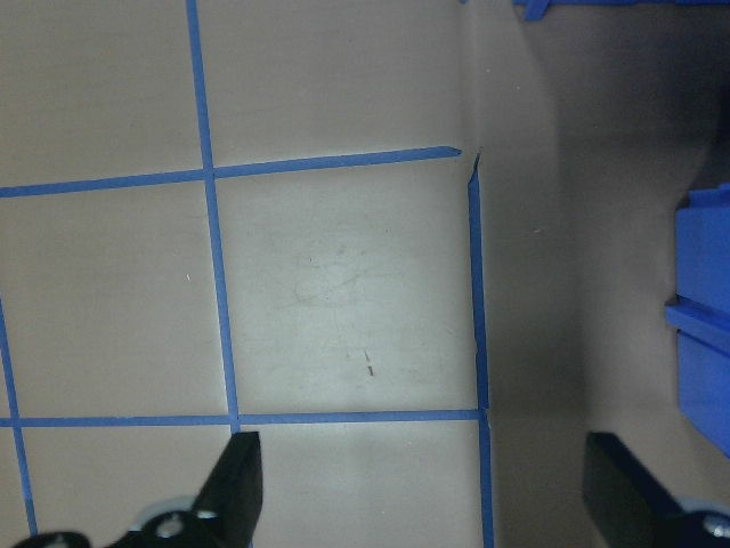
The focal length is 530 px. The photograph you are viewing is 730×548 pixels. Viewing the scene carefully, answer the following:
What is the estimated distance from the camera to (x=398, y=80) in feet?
1.461

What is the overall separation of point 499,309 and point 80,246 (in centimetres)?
39.6

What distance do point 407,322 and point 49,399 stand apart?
0.371m

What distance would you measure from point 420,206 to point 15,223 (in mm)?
391

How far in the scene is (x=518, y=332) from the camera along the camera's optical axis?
0.459 meters

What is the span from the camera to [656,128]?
0.422 metres

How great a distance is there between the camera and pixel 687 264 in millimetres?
414

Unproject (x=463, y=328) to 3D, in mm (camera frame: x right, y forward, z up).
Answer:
(83, 465, -47)

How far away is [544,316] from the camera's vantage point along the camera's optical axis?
17.86 inches

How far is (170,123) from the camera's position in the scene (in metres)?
0.477

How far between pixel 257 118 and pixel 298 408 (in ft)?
0.877

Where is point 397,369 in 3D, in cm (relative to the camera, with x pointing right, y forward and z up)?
(2.5, 47.8, -8.6)

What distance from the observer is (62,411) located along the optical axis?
53.1 cm

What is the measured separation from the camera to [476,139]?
1.452ft

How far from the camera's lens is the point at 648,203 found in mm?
431

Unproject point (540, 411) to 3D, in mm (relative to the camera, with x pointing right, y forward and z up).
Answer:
(150, 465, -121)

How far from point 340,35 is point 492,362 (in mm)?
310

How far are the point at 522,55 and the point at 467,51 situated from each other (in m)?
0.045
